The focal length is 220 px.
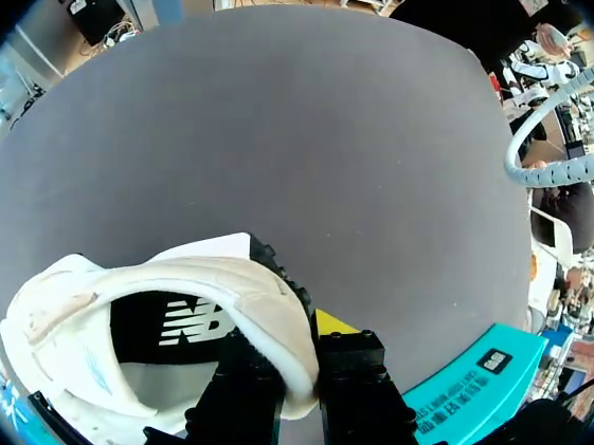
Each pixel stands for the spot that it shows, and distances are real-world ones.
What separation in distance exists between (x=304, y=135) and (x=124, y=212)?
0.21 metres

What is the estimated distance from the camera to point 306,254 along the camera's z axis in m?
0.22

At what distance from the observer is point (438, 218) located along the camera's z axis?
0.841ft

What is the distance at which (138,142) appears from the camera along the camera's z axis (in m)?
0.19

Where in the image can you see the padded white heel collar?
(272, 309)

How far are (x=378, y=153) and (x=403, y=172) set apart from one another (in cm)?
4.1

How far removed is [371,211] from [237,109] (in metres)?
0.18

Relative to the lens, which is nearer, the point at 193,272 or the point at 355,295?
the point at 193,272

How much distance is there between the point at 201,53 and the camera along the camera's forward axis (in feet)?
0.67

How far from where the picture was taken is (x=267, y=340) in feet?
0.23

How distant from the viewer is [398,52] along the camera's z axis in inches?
10.31

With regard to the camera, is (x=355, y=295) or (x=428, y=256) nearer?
(x=355, y=295)

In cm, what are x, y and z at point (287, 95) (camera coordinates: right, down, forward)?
(-1.1, -14.3, 22.3)

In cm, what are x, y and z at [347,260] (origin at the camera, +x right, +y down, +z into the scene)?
(5.3, 4.0, 22.9)

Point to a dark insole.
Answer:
(167,331)

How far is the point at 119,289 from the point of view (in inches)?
3.07

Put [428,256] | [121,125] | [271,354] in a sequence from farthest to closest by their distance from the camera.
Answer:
[428,256] → [121,125] → [271,354]

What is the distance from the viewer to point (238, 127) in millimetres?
212

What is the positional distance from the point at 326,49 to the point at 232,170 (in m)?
0.21
